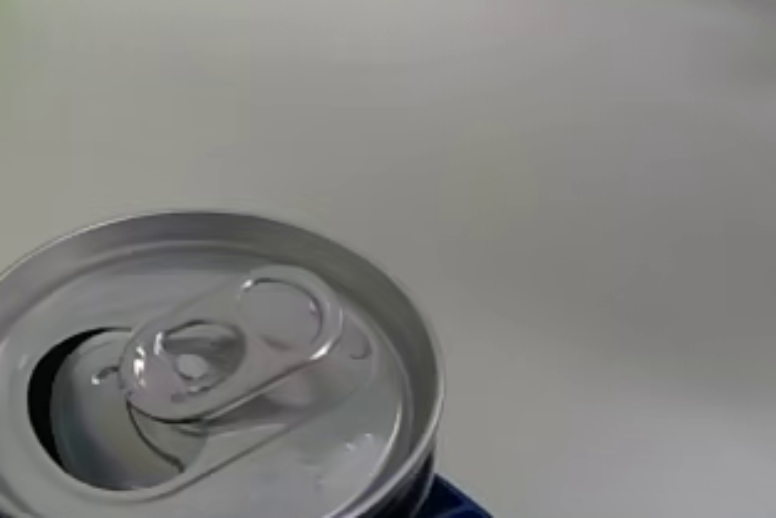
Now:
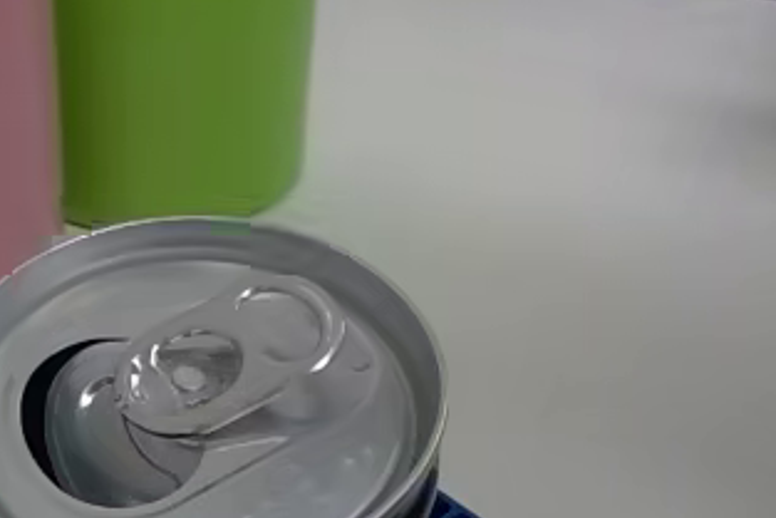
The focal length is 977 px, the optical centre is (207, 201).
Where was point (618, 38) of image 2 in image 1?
out of view
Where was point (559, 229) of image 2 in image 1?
[287, 29]
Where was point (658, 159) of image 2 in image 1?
out of view
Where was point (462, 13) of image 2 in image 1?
out of view
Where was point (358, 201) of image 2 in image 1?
[70, 5]
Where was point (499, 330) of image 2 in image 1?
[205, 129]
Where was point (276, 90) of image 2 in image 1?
out of view
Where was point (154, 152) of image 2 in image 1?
out of view
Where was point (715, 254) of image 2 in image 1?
[445, 50]
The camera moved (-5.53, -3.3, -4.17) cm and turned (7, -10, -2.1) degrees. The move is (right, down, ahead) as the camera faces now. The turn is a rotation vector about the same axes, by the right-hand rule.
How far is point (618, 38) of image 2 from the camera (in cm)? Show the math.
Match in image 1: out of view, so can't triangulate
Estimated depth: about 67.6 cm
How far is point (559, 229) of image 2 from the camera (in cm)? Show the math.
Match in image 1: (287, 29)
Lens distortion: small
Corrected for the turn = (287, 29) rotated by (-7, 10, 2.1) degrees = (465, 153)
Parallax in x = 465 - 559 = -94 px
Pixels from centre = 465 - 207 = 258 px
Depth = (focal length * move right - pixels from centre * move ahead) / parallax = (977 * (-5.53) - 258 * (-4.17)) / (-94) = (-5402.81 - (-1075.86)) / (-94) = -4326.95 / (-94) = 46.0 cm
